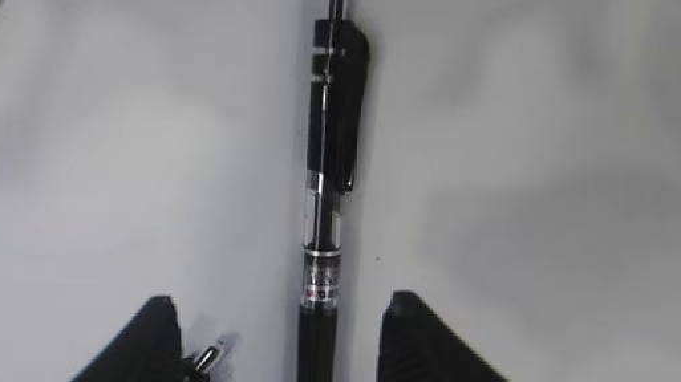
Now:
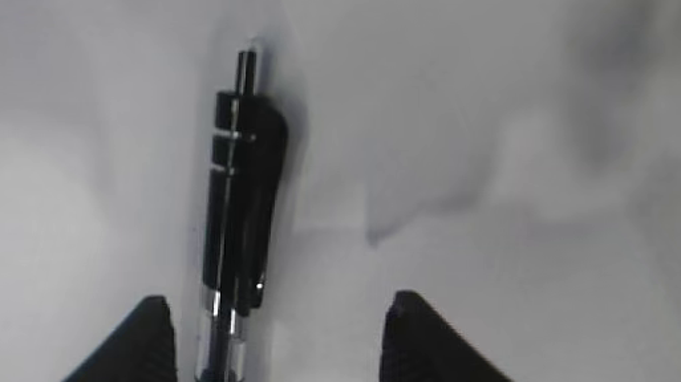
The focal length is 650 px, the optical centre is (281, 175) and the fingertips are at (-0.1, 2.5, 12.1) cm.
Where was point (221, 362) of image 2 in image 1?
[325, 229]
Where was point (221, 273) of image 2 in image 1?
[323, 158]
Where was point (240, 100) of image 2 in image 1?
[334, 23]
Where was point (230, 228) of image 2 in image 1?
[328, 124]
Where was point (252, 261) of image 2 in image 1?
[345, 155]
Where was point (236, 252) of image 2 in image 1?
[332, 145]
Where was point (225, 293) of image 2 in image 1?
[326, 175]
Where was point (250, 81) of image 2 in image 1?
[340, 9]
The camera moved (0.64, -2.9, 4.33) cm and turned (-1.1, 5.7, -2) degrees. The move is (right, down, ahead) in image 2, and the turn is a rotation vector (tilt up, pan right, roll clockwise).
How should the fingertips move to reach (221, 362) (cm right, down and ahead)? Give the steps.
Same point in image 1: (325, 229)
Lens distortion: small
Without the rotation = (325, 229) rotated by (1.1, -5.7, 2) degrees = (259, 217)
Disparity in y = 217 − 362 = -145 px
Pixels from centre = 217 − 175 = 42 px
Depth = (focal length × move down − pixels from centre × move ahead) ÷ disparity = (650 × (-2.9) − 42 × 4.33) ÷ (-145) = (-1885 − 181.86) ÷ (-145) = -2066.86 ÷ (-145) = 14.3 cm
Right of the camera = (x − centre x) × depth ÷ focal length = (221 − 281) × 14.3 ÷ 650 = -1.3 cm
Down from the camera = (y − centre y) × depth ÷ focal length = (362 − 175) × 14.3 ÷ 650 = 4.1 cm
From the fingertips = (right, down, depth) − fingertips = (-1.3, 4.1, 14.3) − (-0.1, 2.5, 12.1) = (-1.2, 1.6, 2.2) cm
Would the fingertips close on that exact spot? no
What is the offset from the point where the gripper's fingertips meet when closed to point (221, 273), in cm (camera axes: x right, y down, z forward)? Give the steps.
Same point in image 1: (323, 158)
Lens distortion: small
Without the rotation = (323, 158) rotated by (1.1, -5.7, 2) degrees = (259, 146)
Disparity in y = 146 − 273 = -127 px
Pixels from centre = 146 − 175 = -29 px
Depth = (focal length × move down − pixels from centre × move ahead) ÷ disparity = (650 × (-2.9) − (-29) × 4.33) ÷ (-127) = (-1885 − (-125.57)) ÷ (-127) = -1759.43 ÷ (-127) = 13.9 cm
Right of the camera = (x − centre x) × depth ÷ focal length = (221 − 281) × 13.9 ÷ 650 = -1.3 cm
Down from the camera = (y − centre y) × depth ÷ focal length = (273 − 175) × 13.9 ÷ 650 = 2.1 cm
From the fingertips = (right, down, depth) − fingertips = (-1.3, 2.1, 13.9) − (-0.1, 2.5, 12.1) = (-1.2, -0.4, 1.8) cm
Would the fingertips close on that exact spot? no
